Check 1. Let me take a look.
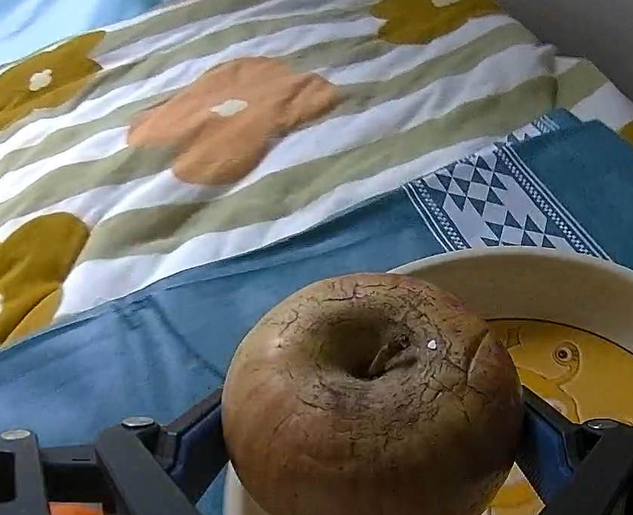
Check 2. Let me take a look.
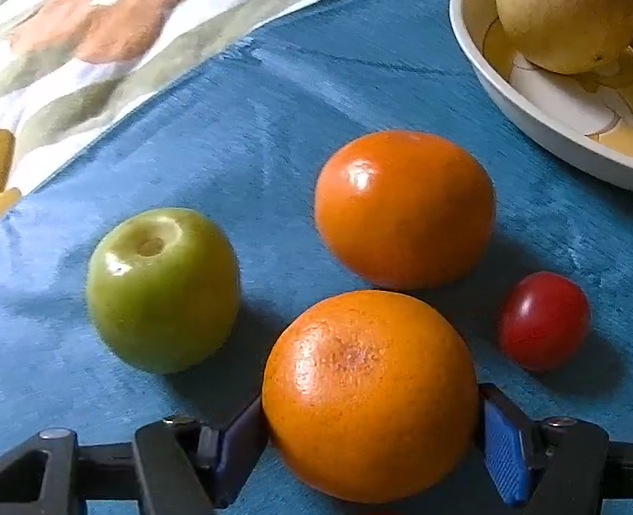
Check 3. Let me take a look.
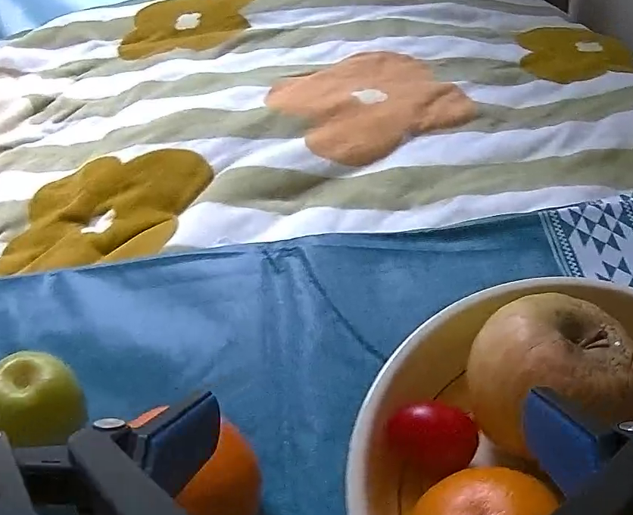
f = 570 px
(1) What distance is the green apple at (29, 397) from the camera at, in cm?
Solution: ~21.7cm
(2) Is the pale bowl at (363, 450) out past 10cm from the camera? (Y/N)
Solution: Y
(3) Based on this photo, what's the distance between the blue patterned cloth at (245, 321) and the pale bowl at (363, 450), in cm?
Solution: ~11.3cm
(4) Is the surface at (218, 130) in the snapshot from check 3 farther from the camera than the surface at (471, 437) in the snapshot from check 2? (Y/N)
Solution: Y
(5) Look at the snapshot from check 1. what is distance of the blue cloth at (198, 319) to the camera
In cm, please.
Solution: ~27.0cm
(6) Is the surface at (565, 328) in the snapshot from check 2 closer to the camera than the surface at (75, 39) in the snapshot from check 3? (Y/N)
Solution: Y
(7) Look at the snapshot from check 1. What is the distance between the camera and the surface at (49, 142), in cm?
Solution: ~78.9cm
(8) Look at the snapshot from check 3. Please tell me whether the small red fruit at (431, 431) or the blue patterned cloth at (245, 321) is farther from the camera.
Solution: The blue patterned cloth
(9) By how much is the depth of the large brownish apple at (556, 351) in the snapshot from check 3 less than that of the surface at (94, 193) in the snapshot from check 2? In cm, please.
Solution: 5.6cm
